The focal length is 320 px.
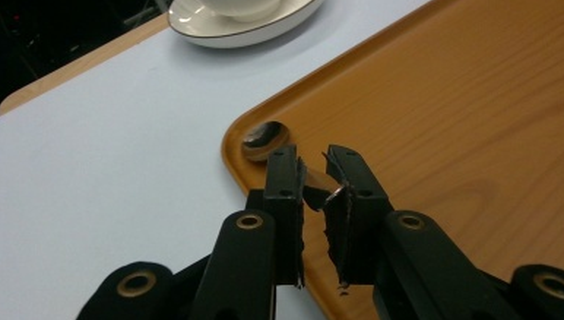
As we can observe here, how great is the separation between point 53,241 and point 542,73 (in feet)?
1.18

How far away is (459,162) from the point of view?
185mm

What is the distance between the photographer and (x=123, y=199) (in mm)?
237

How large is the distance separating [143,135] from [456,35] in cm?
27.3

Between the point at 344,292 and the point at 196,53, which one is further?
the point at 196,53

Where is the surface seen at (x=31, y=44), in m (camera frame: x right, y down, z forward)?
(-1.075, -0.496, 1.354)

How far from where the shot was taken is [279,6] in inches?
13.11

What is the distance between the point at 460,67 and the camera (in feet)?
0.76

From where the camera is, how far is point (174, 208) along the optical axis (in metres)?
0.22

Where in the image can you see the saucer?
(221, 27)

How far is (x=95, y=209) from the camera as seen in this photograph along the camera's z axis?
0.24 meters

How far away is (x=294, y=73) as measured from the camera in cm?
27.8

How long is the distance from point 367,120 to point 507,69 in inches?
4.12

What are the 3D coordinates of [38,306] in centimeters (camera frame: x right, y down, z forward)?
(-15.4, 9.2, 19.8)

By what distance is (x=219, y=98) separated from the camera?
28.3 centimetres

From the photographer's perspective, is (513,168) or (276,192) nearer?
(276,192)

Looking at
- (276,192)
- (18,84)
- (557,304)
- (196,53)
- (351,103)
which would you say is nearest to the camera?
(557,304)

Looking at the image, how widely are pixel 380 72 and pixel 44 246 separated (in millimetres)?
283
